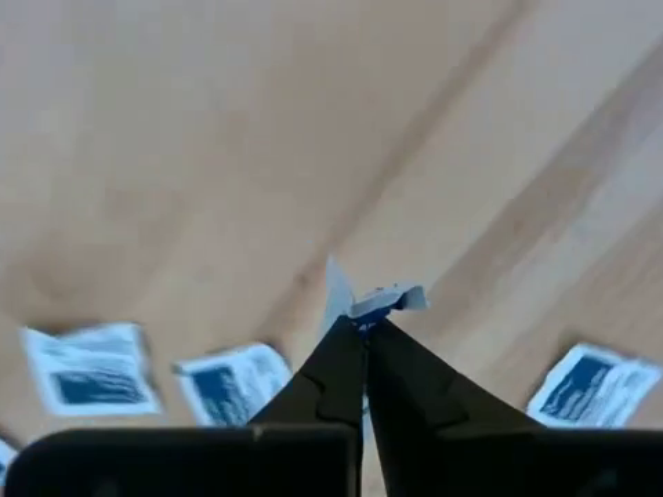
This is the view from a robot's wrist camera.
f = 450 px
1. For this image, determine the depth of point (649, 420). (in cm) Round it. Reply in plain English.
From the viewpoint of this photo, point (649, 420) is 21 cm away.
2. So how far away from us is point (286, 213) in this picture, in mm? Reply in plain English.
Looking through the camera, point (286, 213) is about 164 mm away.
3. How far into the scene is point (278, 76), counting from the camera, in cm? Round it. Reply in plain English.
Point (278, 76) has a depth from the camera of 15 cm.
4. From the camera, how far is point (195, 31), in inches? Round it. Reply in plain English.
In camera coordinates, point (195, 31) has a depth of 5 in.
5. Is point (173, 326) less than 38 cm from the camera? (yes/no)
yes
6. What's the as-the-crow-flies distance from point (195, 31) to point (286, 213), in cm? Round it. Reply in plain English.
Measured in 3D, the distance from point (195, 31) to point (286, 213) is 7 cm.
